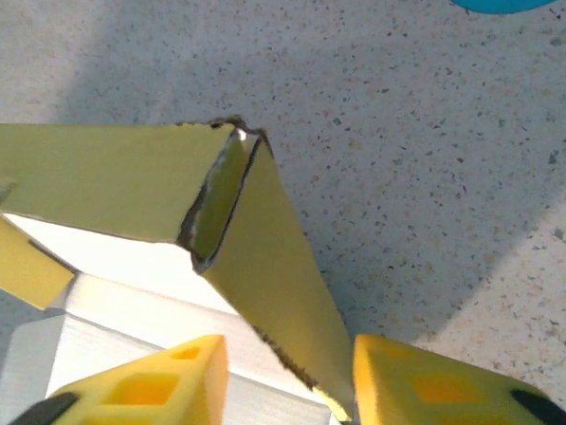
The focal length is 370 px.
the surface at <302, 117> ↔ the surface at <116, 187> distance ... 0.150 metres
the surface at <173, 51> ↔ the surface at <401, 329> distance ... 0.236 metres
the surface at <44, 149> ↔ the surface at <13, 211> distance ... 0.018 metres
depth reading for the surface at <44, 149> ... 0.091 metres
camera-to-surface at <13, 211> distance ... 0.083 metres
